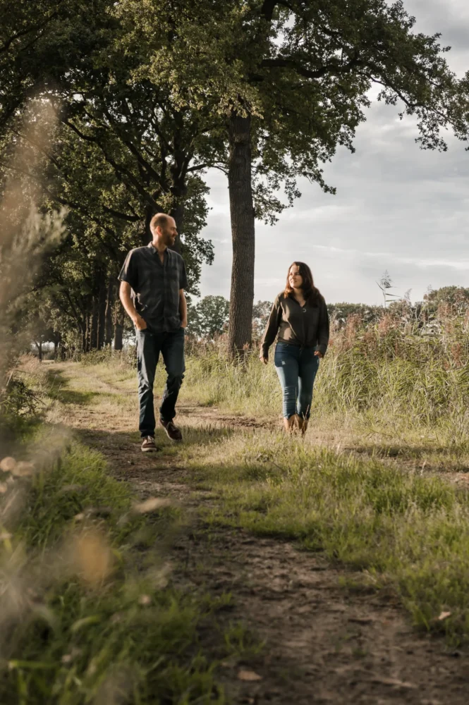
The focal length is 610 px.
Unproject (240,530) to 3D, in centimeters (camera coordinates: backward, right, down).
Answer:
(-407, 4, 119)

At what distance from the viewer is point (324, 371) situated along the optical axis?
9.99 metres

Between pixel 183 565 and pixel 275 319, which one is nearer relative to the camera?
pixel 183 565

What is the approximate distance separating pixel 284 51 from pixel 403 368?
33.3 ft

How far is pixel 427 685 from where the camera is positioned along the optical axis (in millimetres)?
2332

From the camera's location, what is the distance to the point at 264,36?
1344 centimetres

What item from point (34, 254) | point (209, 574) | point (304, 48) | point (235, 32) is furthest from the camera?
point (304, 48)

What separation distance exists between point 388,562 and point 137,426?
6.07 m

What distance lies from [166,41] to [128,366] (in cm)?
1215

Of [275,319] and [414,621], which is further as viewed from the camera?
[275,319]

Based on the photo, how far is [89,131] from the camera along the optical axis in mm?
22062

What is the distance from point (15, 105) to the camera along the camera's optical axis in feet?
56.9

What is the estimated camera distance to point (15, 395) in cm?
548

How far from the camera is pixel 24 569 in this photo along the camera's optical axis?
2623 mm

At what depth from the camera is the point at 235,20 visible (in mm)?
12664

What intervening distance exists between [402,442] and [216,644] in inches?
195

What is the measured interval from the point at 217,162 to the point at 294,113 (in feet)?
23.6

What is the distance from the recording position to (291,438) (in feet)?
21.6

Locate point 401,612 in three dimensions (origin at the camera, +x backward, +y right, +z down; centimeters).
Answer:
(-292, 80, 125)

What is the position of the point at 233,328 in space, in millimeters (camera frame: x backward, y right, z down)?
(-15125, -35, -587)

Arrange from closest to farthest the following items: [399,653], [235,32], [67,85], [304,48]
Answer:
[399,653] → [235,32] → [304,48] → [67,85]

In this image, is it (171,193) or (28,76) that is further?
(171,193)

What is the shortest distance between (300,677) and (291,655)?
0.49 feet
